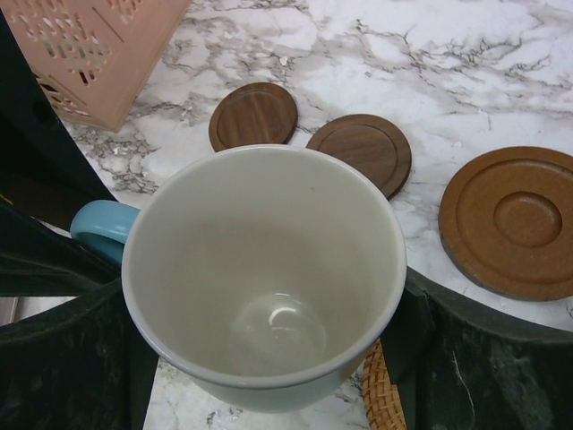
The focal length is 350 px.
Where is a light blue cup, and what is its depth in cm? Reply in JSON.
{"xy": [263, 260], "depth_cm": 15.7}
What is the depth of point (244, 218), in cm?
14.3
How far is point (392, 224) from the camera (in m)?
0.108
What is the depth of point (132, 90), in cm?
39.5
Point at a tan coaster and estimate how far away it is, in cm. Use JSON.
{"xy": [506, 208], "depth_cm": 24.5}
